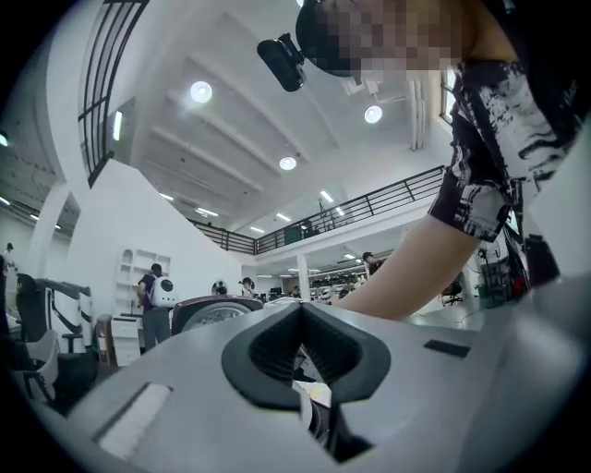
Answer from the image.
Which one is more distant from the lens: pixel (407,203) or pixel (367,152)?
pixel (367,152)
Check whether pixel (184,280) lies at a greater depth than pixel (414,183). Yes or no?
no
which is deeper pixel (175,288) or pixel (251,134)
pixel (251,134)
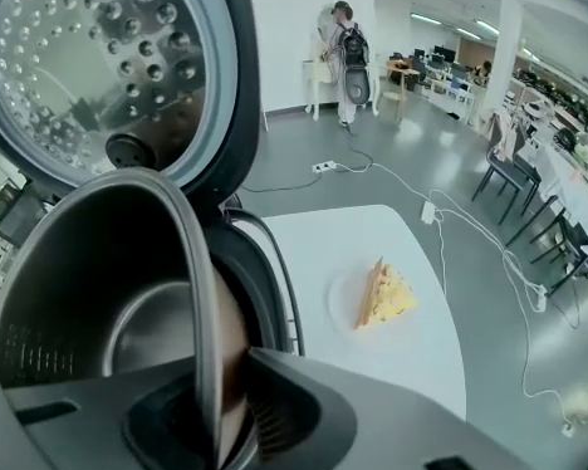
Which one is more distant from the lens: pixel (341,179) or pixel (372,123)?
pixel (372,123)
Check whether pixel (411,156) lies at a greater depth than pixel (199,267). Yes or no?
yes
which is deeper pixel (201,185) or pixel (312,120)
pixel (312,120)
